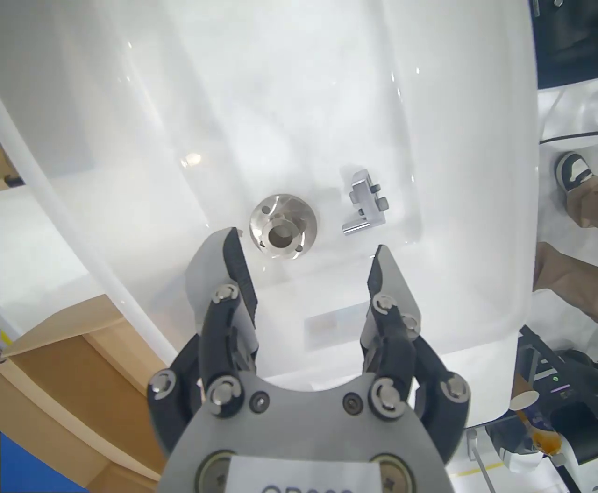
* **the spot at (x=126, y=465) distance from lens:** 0.303 m
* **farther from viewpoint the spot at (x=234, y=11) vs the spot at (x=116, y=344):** the spot at (x=116, y=344)
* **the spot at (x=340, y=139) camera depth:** 0.160 m
